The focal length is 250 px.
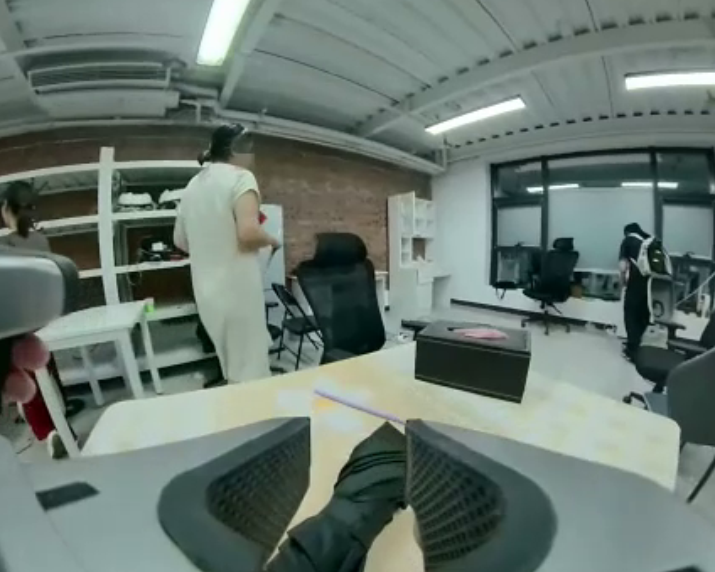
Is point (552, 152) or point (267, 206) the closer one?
point (267, 206)

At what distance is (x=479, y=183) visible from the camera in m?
4.058

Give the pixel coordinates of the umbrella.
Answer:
(334,528)

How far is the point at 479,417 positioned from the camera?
0.351 m

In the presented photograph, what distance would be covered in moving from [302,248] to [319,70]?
6.926ft

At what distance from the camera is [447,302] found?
4.634 m

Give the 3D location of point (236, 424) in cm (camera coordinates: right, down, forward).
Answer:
(-19.3, 21.9, 35.2)

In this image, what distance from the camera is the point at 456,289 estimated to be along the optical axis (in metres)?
4.568

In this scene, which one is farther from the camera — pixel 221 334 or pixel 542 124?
pixel 542 124

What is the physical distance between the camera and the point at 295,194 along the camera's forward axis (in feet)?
10.560

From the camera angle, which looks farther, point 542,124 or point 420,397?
point 542,124

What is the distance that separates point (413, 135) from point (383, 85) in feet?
4.753

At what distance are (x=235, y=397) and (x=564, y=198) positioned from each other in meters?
4.674

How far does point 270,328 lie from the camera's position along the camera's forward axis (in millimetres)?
2008

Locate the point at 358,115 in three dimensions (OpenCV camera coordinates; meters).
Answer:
(0.008, -2.383, 3.203)

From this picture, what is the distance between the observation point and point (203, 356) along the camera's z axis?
6.432 ft

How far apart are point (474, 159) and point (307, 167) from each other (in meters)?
2.942

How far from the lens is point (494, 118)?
3.013 m
